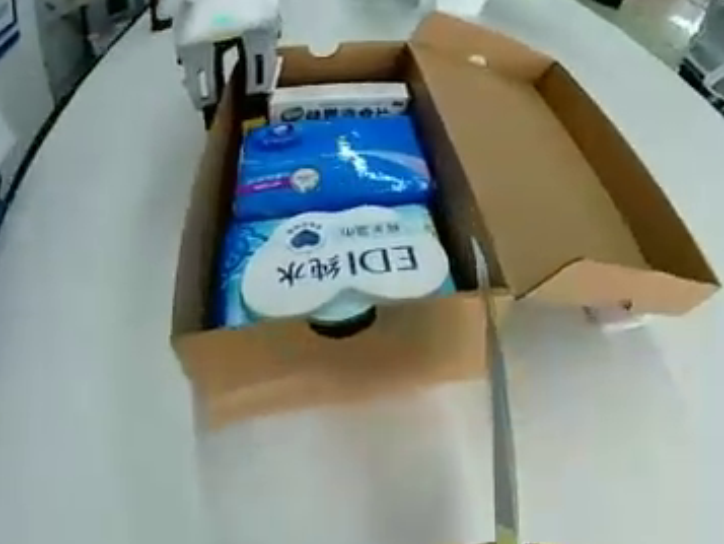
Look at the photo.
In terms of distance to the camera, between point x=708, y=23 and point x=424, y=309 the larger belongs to point x=708, y=23.
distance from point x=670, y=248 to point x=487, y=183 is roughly 14.1 cm
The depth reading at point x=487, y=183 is 24.4 cm.
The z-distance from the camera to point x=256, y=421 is 23.5 cm.
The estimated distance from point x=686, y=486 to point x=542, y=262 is 19.0 cm.
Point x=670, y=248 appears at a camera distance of 24.3 cm.
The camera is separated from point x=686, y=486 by 20.0 cm.
